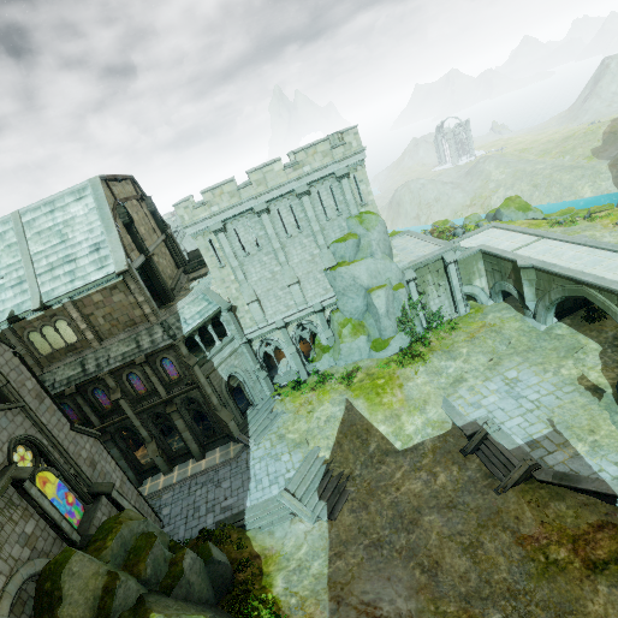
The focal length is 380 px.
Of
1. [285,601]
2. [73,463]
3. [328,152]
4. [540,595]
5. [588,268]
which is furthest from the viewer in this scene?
[328,152]

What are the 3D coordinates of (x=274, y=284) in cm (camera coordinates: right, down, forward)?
(-269, -188, 2953)

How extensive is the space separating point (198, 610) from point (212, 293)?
19293 millimetres

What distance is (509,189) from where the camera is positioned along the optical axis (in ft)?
244

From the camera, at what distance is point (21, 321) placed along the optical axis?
24319mm

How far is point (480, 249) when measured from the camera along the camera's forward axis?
31711 millimetres

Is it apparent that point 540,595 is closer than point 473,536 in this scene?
Yes

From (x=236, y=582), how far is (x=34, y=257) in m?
23.3

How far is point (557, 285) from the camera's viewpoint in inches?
993

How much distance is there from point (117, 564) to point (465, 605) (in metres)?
14.7

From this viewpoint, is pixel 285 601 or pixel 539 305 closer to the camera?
pixel 285 601

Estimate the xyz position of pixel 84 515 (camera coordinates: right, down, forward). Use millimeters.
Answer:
(-11069, 10161, 18307)

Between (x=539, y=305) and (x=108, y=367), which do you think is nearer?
(x=108, y=367)

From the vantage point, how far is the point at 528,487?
18.7m

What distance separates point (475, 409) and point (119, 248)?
24.5m

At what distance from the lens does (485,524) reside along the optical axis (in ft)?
60.3

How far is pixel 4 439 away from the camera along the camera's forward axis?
15583mm

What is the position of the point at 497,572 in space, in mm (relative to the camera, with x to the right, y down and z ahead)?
(8110, 11434, 16800)

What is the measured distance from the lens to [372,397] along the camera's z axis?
26.7m

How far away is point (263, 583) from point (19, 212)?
91.0ft

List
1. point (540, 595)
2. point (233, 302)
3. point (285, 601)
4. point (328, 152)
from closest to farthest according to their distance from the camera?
point (540, 595), point (285, 601), point (328, 152), point (233, 302)

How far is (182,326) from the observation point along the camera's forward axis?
86.3ft

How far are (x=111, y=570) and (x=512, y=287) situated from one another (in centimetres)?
2998
